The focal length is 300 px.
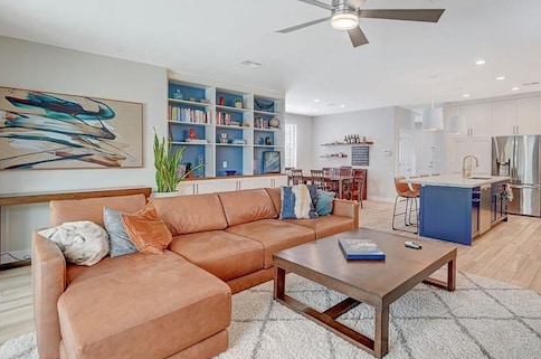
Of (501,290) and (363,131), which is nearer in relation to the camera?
(501,290)

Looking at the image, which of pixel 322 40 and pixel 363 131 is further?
pixel 363 131

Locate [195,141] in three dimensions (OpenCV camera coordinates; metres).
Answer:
(-1.27, -0.67, 5.31)

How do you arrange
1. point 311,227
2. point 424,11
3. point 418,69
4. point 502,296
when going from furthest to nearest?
1. point 418,69
2. point 311,227
3. point 502,296
4. point 424,11

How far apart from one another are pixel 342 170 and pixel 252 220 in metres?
5.46

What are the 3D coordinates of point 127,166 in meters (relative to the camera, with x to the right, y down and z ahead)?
(-1.99, -0.21, 4.49)

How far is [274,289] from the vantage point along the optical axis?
8.29 feet

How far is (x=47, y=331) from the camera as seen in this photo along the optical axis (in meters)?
1.90

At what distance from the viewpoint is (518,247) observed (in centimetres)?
384

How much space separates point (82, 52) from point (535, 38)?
5478 millimetres

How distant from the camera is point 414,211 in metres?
6.48

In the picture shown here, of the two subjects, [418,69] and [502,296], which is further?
[418,69]

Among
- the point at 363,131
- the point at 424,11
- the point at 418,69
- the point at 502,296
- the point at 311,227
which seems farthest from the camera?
the point at 363,131

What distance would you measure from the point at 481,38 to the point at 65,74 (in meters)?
5.00

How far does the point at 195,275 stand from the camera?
204 cm

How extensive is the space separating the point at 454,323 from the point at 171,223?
8.08 ft

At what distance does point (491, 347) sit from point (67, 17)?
14.5 feet

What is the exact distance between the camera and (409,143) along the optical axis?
8501 mm

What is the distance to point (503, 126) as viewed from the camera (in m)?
6.12

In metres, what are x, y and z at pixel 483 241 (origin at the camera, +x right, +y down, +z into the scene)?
(3.04, 0.87, 4.14)

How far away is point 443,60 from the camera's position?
12.8 ft

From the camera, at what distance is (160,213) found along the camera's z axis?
2977 mm

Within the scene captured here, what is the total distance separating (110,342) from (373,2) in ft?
9.75
